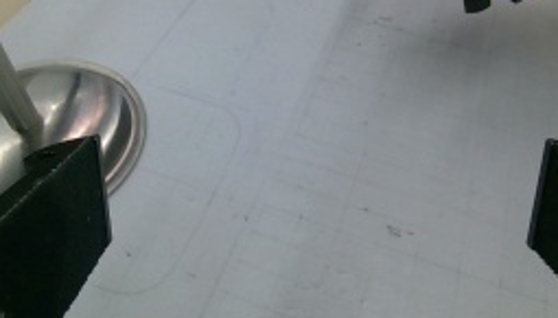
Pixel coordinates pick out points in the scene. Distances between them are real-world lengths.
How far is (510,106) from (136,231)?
278 mm

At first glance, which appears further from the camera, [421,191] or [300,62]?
[300,62]

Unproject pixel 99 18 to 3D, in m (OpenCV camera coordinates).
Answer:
(-0.151, -0.118, 0.390)

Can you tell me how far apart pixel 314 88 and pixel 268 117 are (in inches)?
1.75

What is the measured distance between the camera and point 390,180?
31.0cm

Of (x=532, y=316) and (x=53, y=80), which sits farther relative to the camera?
(x=53, y=80)

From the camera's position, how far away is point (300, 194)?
0.995 ft

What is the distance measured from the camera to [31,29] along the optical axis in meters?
0.38

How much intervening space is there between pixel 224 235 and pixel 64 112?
0.14 meters

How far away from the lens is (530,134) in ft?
1.10

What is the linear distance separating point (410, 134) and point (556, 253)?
0.815 feet

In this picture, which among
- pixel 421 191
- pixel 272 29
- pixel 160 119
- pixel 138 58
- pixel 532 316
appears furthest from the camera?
pixel 272 29

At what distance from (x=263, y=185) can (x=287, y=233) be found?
37mm

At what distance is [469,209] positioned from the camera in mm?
299

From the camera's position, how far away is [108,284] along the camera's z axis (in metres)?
0.26

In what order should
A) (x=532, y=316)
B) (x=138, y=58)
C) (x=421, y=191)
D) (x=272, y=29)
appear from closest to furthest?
(x=532, y=316)
(x=421, y=191)
(x=138, y=58)
(x=272, y=29)

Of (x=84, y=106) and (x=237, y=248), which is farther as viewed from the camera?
(x=84, y=106)

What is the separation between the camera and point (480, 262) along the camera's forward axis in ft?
0.92

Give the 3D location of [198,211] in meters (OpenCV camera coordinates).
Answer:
(-0.050, 0.032, 0.292)

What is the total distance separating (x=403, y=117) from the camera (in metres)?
0.34

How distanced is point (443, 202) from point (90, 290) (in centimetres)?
21.4

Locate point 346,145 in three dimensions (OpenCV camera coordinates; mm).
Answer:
(46, -9, 326)

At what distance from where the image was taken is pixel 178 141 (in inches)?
12.74
